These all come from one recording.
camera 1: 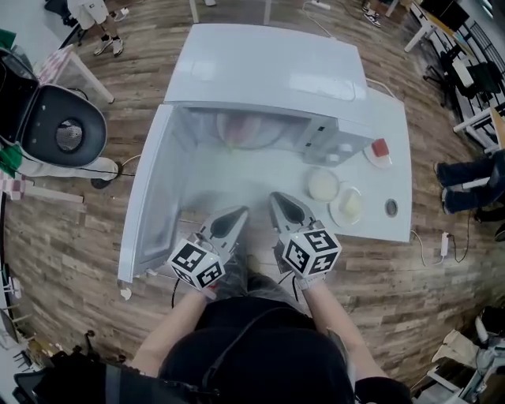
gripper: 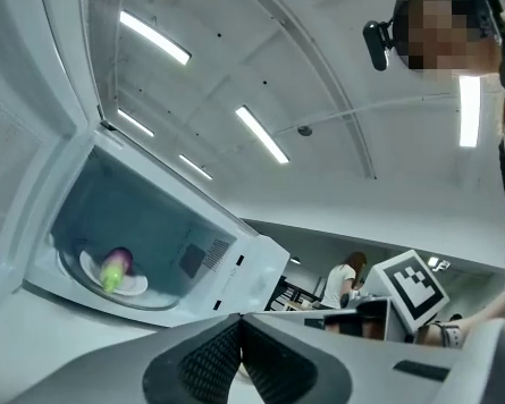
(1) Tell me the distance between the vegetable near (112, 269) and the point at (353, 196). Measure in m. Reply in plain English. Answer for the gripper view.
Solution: In the real scene, the vegetable near (112, 269) and the point at (353, 196) are separated by 3.56m, point to point.
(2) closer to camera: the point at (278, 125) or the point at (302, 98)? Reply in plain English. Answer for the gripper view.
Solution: Comparing the point at (278, 125) and the point at (302, 98), the smaller distance from the camera belongs to the point at (302, 98).
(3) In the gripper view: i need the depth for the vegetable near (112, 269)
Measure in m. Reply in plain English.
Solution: Measured from the camera, the vegetable near (112, 269) is 0.16m away.
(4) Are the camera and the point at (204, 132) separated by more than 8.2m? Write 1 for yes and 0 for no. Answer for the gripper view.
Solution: 0
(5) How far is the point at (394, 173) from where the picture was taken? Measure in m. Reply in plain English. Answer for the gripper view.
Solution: The depth of the point at (394, 173) is 2.64m.
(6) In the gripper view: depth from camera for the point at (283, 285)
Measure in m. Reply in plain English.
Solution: The camera's distance to the point at (283, 285) comes out to 2.88m.
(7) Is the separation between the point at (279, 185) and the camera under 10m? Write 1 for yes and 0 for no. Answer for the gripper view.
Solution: 1
